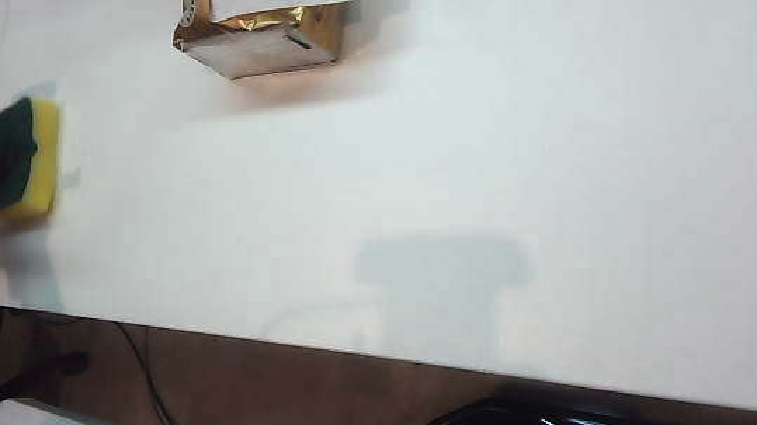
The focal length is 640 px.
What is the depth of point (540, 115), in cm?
31.5
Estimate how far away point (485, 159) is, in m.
0.33
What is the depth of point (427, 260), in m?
0.34
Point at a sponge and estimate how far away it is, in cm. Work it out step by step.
Location: (25, 126)
Edge pixels: (14, 219), (29, 98)
Apparent size = √((29 − 14)² + (219 − 98)²) = 122 px
True size ≈ 10.9 cm
Depth = focal length × true size ÷ apparent size = 640 × 10.9 ÷ 122 = 57.2 cm
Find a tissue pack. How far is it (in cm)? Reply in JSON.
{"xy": [288, 38], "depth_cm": 37.2}
